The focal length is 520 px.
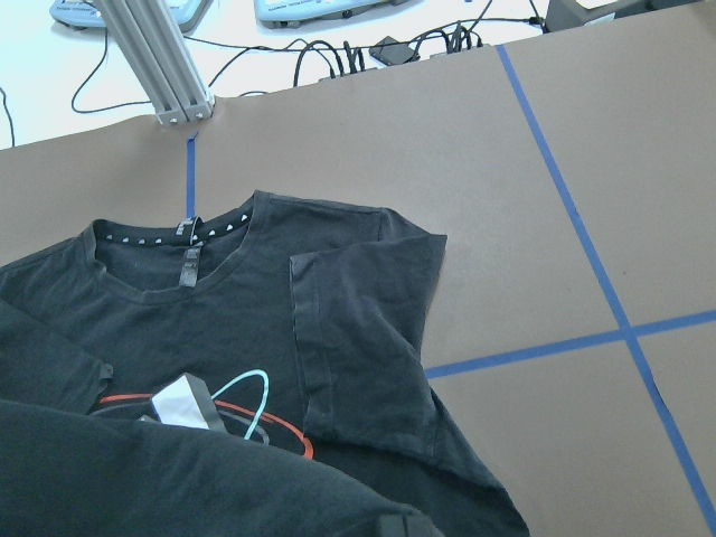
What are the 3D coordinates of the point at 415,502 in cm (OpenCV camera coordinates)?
(4.4, 18.6, 40.7)

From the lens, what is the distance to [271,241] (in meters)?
0.549

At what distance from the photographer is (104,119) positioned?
2.740 ft

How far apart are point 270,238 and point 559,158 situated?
32.5 centimetres

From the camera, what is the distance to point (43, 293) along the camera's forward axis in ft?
1.791

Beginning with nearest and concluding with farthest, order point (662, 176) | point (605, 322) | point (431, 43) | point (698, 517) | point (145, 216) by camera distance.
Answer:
point (698, 517)
point (605, 322)
point (662, 176)
point (145, 216)
point (431, 43)

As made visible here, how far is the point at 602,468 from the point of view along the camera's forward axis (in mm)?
406

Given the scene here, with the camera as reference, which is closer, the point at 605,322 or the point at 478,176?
the point at 605,322

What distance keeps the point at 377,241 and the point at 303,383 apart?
0.161 meters

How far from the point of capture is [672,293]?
0.470 metres

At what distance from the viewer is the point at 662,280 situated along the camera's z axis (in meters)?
0.477

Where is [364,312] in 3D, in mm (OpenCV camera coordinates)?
(4, 43, 484)

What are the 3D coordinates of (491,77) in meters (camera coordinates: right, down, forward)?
(0.162, -0.232, 0.635)

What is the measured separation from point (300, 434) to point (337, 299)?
12.8 centimetres

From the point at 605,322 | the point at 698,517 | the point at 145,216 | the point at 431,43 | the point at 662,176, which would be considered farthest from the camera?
the point at 431,43

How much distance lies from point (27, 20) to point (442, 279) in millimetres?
1004

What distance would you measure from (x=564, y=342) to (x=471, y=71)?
36.5cm

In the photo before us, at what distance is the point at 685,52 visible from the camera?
0.619m

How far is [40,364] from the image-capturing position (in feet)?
1.652

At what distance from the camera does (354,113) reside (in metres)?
0.631

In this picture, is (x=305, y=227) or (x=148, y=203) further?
(x=148, y=203)

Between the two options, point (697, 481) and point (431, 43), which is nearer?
point (697, 481)

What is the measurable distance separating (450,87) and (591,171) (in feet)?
0.652
